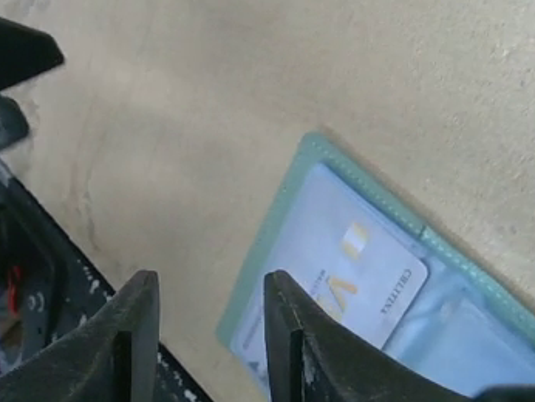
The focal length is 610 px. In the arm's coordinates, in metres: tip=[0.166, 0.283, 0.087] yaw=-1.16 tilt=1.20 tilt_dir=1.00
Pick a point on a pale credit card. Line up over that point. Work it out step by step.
Pale credit card: at (337, 248)
Where the gripper would land: (400, 268)
Offset right in the image ≈ -0.026 m
Offset up in the image ≈ 0.006 m
Image right, in the arm's axes = (cos(yaw), sin(yaw)) = (cos(-1.16), sin(-1.16)) = (0.399, -0.917)
Image up, in the arm's axes = (-sin(yaw), cos(yaw)) = (0.917, 0.399)
Move = offset right × image right + offset up × image up = -0.026 × (0.399, -0.917) + 0.006 × (0.917, 0.399) = (-0.005, 0.026) m
Goal = tip + move = (0.166, 0.283) + (-0.005, 0.026) = (0.161, 0.309) m
Length of the move = √((-0.005)² + 0.026²) = 0.026 m
Lined up before moving (within 0.02 m)? 0.026 ≥ 0.02, so no
